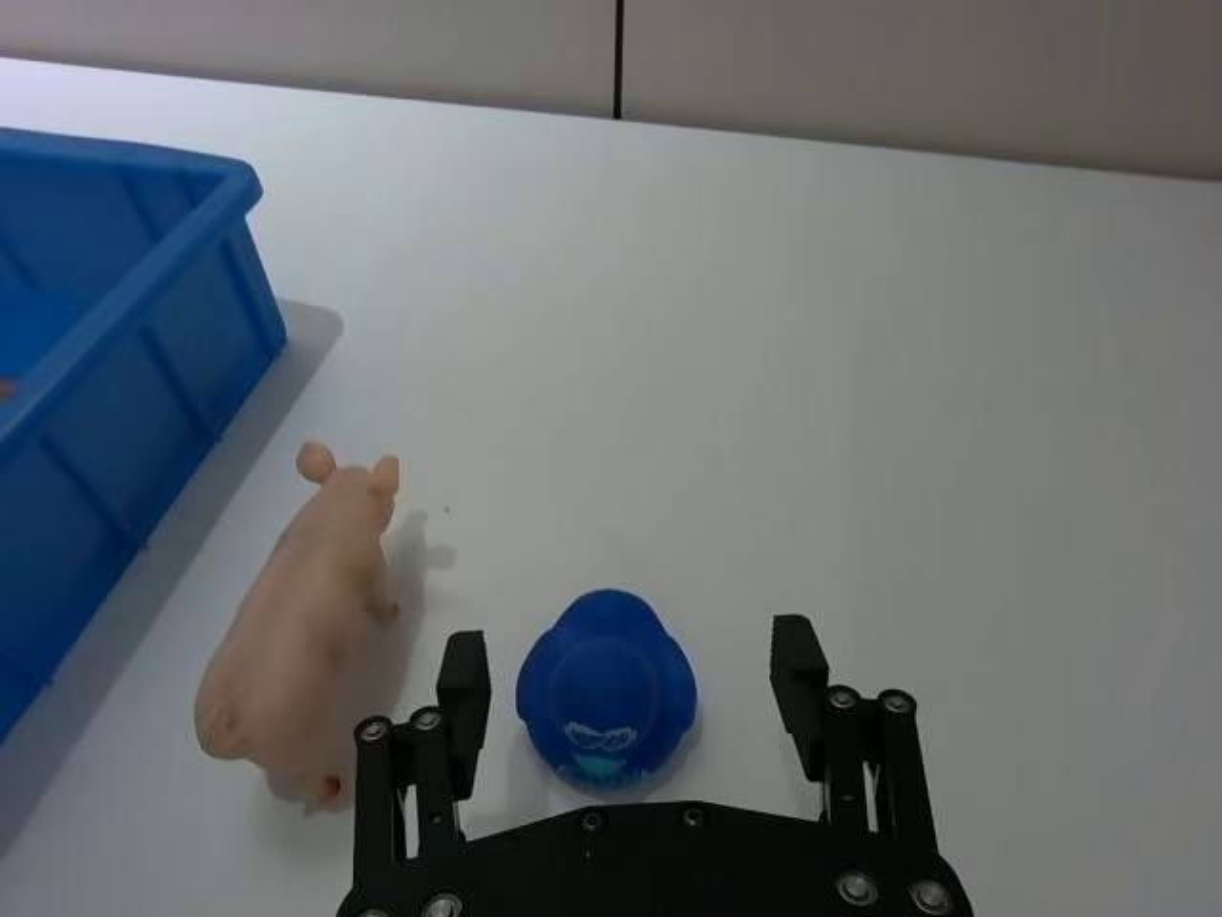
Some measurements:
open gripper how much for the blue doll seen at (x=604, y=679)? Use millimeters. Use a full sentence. From the image, the width of the blue doll seen at (x=604, y=679) is estimated at 45 mm.
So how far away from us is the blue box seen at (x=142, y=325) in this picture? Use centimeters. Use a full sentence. From the lens, the blue box seen at (x=142, y=325) is about 22.0 cm away.
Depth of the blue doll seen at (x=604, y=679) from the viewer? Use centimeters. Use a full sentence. The distance between the lens and the blue doll seen at (x=604, y=679) is 18.6 cm.
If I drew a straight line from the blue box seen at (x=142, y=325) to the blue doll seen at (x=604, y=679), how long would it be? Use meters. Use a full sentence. Measured in 3D, the distance from the blue box seen at (x=142, y=325) to the blue doll seen at (x=604, y=679) is 0.169 m.
